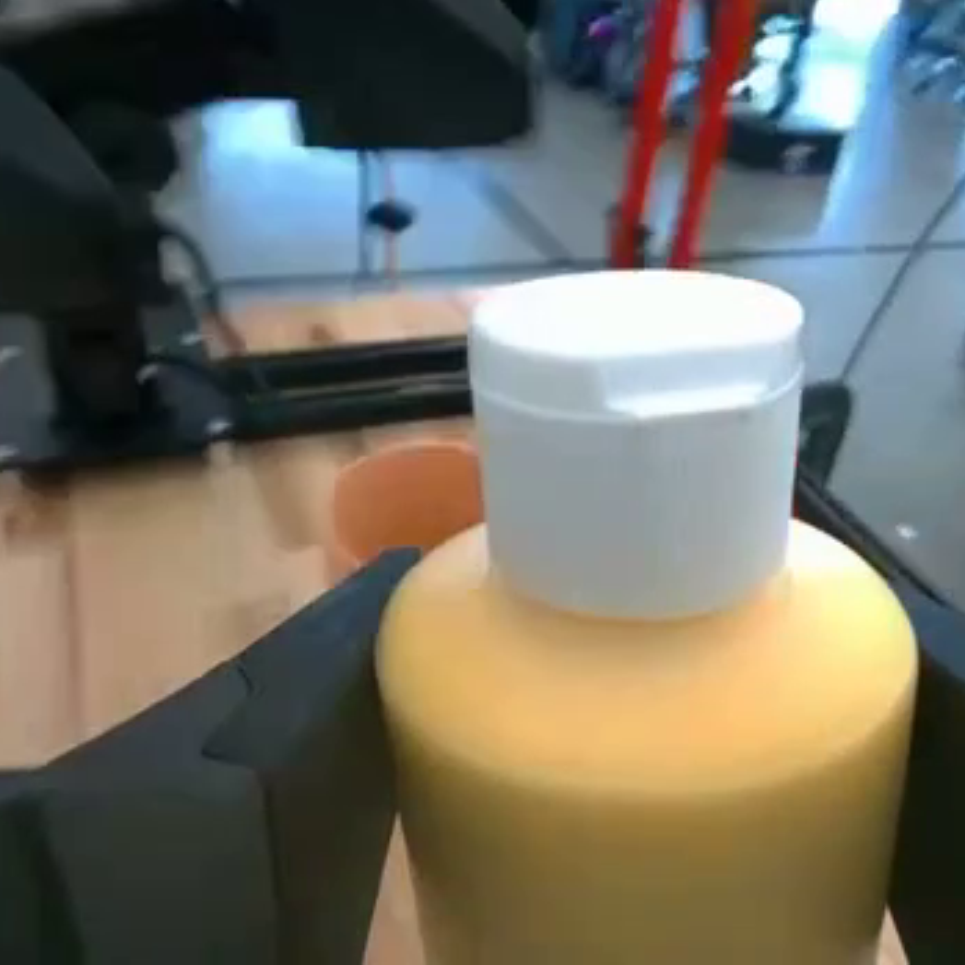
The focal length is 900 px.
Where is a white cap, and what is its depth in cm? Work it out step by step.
Location: (634, 427)
Endpoints: (479, 443), (797, 443)
Apparent size = 797 - 479 = 318 px
Actual size: about 2.6 cm
Distance = focal length * actual size / apparent size = 900 * 2.6 / 318 = 7.4 cm
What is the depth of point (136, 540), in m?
0.45
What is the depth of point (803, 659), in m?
0.07
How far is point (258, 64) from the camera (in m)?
0.16
